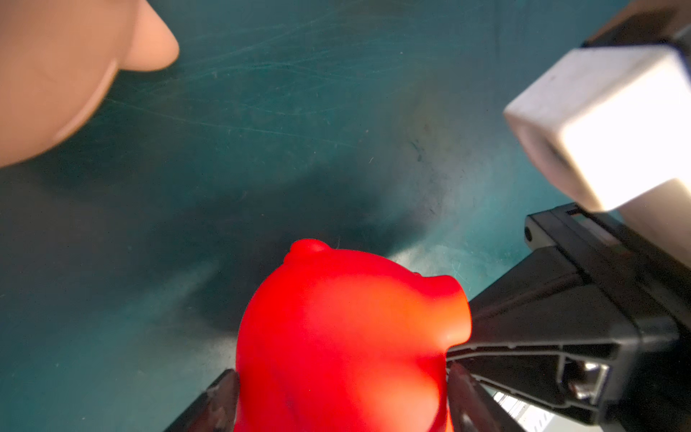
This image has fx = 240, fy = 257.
**Question:** Tell me the end-effector-frame translation to the red piggy bank near (351,327). Use cm.
**Answer:** Right by 0.3 cm, up by 1.7 cm and forward by 0.1 cm.

